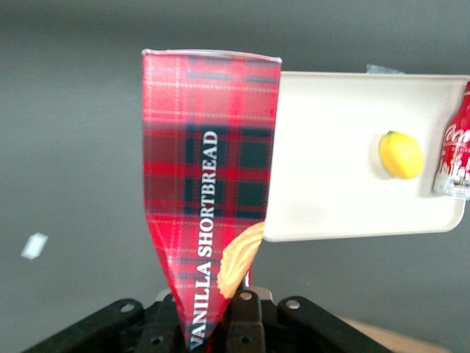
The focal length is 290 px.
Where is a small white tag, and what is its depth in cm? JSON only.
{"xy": [37, 242], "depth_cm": 43.5}
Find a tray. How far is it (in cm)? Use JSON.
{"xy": [332, 190], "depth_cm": 47.9}
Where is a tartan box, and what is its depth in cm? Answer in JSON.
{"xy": [209, 102], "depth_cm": 8.0}
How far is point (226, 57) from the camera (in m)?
0.080
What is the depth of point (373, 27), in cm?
43.9
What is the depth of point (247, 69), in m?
0.080
